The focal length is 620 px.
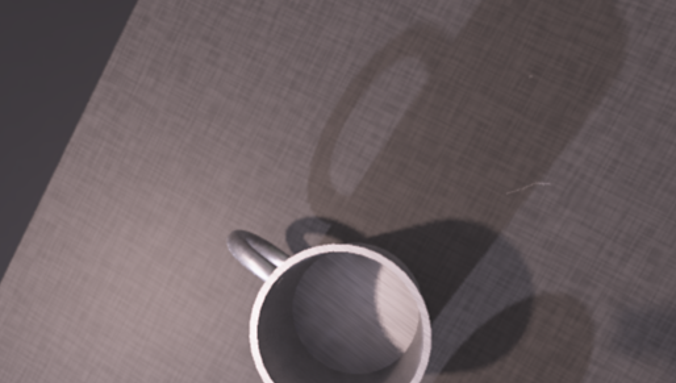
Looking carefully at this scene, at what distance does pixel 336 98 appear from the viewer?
38.8 centimetres

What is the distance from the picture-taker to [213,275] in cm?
38.8

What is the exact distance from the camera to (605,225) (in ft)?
1.203

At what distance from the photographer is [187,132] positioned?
397 mm

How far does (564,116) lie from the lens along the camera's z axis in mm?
374

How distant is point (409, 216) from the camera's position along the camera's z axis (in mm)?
378

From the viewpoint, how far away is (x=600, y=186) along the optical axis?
0.369 metres

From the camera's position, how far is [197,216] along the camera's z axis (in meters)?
0.392
